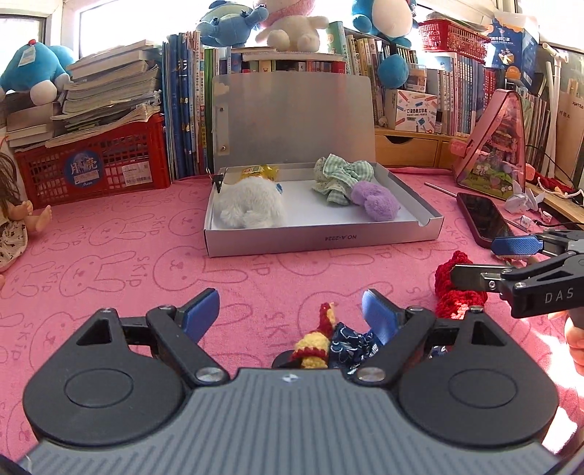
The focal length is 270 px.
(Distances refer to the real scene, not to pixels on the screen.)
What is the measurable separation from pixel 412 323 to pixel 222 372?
0.065 meters

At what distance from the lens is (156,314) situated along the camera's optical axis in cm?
8.7

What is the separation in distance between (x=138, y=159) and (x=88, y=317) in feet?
1.126

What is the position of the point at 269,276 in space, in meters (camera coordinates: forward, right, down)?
(0.275, -0.022, 0.048)

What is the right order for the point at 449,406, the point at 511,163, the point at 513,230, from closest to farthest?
the point at 449,406 → the point at 513,230 → the point at 511,163

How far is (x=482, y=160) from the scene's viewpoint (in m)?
0.476

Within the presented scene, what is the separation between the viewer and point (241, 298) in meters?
0.246

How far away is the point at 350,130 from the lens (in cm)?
50.9

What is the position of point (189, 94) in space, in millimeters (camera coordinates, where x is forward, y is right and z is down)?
(437, -189, -248)

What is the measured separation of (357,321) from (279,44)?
537 mm

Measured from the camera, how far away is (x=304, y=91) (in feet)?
1.588

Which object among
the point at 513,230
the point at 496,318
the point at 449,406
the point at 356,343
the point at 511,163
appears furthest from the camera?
the point at 511,163

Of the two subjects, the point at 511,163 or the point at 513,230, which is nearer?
the point at 513,230

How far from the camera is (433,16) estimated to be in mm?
478

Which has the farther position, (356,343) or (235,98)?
(235,98)

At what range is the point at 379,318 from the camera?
0.113 meters

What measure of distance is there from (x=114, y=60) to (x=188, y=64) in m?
0.143

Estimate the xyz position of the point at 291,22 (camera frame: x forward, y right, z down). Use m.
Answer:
(0.473, 0.001, -0.451)

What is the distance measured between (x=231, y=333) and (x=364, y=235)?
7.26 inches

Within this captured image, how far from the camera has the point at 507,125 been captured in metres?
0.415

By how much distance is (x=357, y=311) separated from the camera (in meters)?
0.233

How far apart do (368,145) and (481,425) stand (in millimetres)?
538

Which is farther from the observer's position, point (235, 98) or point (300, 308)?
point (235, 98)
